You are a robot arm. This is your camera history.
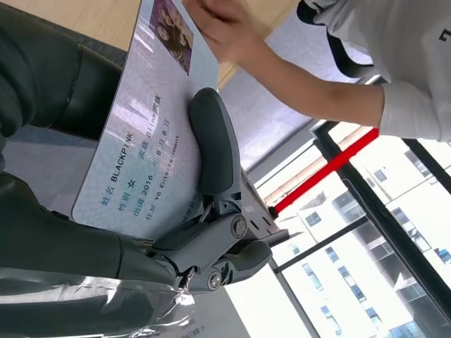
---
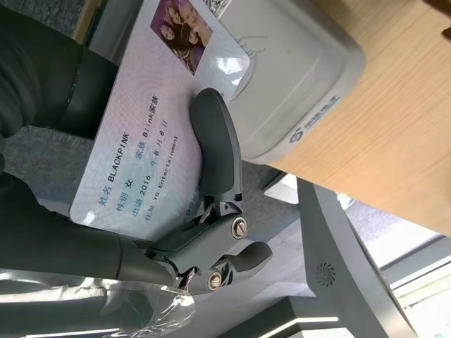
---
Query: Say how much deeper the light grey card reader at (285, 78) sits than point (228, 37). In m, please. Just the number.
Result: 0.02
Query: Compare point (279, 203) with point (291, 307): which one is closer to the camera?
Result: point (279, 203)
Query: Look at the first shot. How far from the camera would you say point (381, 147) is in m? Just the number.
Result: 3.46
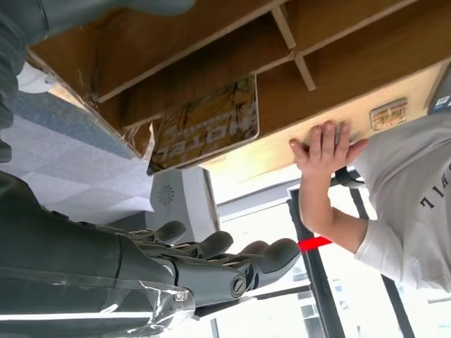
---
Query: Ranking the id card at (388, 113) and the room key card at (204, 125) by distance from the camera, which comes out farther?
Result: id card
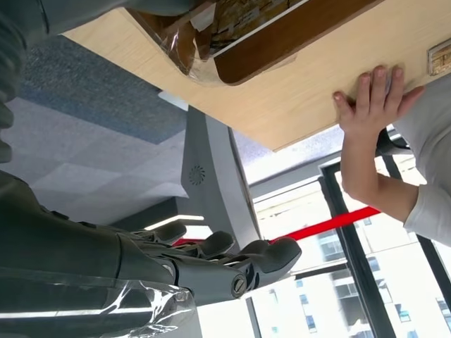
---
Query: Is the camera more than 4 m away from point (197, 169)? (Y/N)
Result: N
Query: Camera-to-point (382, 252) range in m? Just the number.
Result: 3.35
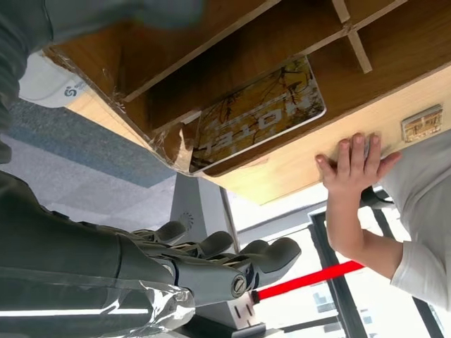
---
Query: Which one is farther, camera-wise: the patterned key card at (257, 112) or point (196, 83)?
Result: point (196, 83)
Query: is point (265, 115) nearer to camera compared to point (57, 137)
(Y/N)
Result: Y
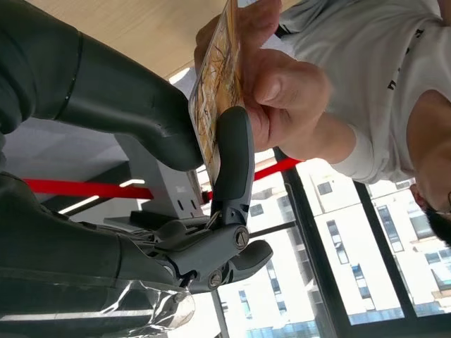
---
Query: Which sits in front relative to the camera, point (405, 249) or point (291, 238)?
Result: point (405, 249)
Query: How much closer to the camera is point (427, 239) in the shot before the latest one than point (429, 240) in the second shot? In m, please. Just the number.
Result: 2.23
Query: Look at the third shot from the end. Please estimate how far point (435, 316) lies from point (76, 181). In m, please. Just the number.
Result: 3.57
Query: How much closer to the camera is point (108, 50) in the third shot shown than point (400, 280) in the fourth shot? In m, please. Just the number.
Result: 3.04
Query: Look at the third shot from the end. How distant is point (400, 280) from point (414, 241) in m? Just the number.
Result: 0.43
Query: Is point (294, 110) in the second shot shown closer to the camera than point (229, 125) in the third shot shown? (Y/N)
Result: N
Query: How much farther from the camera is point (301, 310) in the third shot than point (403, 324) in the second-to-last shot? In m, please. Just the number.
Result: 0.49
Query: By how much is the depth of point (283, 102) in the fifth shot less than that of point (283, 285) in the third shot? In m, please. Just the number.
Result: 3.60
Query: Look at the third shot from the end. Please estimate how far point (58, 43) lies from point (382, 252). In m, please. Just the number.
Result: 3.52
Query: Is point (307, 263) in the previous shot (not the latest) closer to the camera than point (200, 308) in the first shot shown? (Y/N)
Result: N
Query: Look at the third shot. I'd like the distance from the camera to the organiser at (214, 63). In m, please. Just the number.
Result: 0.16
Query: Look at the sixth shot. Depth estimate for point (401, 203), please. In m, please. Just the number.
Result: 3.31
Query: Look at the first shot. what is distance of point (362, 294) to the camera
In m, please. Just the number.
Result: 3.42
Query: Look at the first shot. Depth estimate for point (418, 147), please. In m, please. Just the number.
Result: 3.25
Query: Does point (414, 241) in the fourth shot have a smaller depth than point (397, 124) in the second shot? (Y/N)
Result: N
